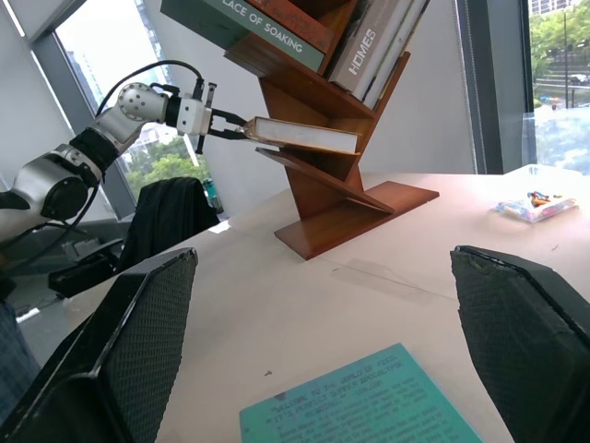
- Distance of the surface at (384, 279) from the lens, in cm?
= 46.2
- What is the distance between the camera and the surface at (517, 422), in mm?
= 70
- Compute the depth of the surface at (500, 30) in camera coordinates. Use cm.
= 77.8
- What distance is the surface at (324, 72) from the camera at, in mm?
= 543
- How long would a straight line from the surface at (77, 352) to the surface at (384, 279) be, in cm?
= 43.5
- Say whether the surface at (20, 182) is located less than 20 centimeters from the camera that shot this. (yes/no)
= no
